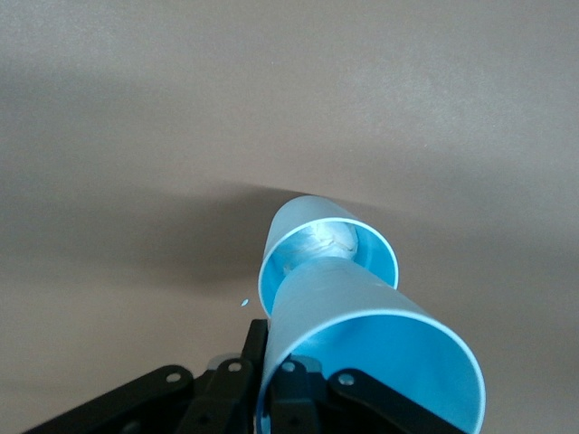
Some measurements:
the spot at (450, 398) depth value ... 136 mm
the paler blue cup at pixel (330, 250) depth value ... 251 mm
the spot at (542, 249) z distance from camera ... 295 mm
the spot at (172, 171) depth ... 242 mm
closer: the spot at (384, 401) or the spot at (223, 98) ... the spot at (384, 401)
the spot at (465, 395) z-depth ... 130 mm
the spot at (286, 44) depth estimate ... 223 mm
